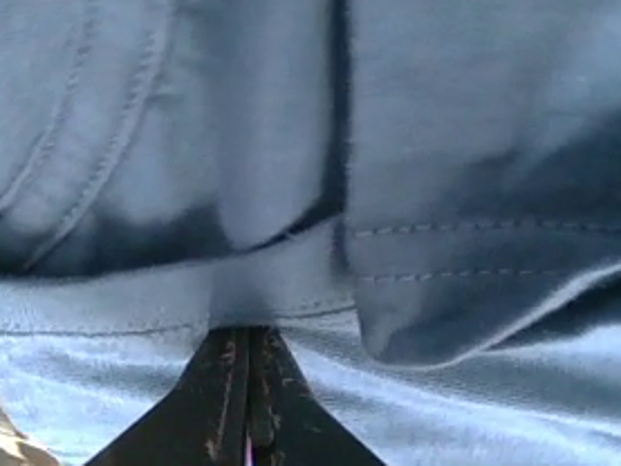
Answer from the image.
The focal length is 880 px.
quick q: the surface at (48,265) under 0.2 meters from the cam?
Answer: yep
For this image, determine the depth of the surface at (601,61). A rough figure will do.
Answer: ~0.09 meters
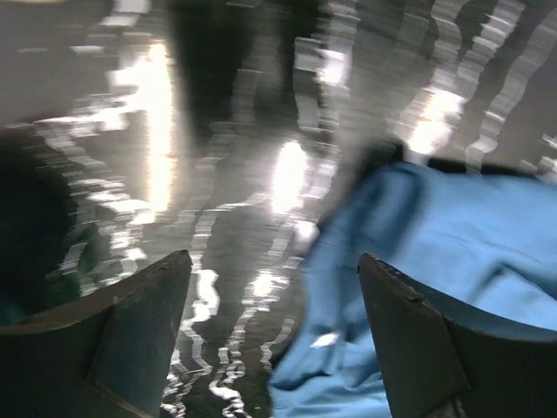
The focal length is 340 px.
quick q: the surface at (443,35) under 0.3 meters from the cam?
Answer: yep
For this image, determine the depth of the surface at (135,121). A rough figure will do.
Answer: ~0.16 meters
